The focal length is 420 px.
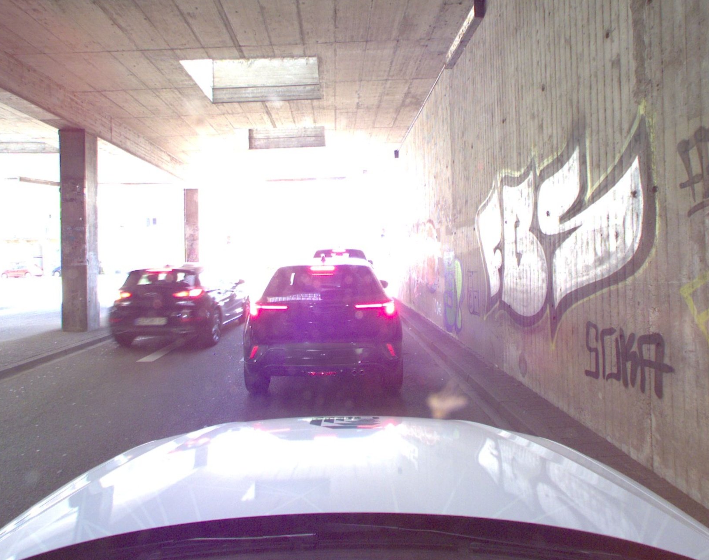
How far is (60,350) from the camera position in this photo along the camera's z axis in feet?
22.0

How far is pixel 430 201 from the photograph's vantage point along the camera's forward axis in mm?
9108

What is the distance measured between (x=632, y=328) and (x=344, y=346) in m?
2.39

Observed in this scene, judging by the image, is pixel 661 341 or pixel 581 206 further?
pixel 581 206

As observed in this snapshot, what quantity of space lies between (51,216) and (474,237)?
180 feet

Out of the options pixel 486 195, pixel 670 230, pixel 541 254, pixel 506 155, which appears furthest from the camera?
pixel 486 195

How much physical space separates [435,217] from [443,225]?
2.36 ft

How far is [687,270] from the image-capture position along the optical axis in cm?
255

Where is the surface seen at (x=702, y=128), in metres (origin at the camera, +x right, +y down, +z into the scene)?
(1.91, -0.83, 2.36)

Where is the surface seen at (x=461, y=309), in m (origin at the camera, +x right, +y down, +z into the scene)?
(1.76, 0.46, 7.16)

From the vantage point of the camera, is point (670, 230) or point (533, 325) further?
point (533, 325)

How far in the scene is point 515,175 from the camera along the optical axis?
478 cm

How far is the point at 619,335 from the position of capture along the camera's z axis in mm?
3189

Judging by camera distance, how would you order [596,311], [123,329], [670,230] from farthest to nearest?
[123,329], [596,311], [670,230]

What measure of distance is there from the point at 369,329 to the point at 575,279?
2029mm

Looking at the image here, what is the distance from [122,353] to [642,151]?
284 inches

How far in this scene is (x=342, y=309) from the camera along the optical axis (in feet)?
14.5

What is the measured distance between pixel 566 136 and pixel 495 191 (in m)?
1.76

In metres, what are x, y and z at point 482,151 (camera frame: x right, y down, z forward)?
(1.74, -1.73, 5.74)

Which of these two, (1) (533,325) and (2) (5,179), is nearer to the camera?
(1) (533,325)

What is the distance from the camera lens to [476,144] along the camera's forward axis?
609 centimetres

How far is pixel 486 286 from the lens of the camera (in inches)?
231

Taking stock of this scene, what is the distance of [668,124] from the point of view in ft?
8.60
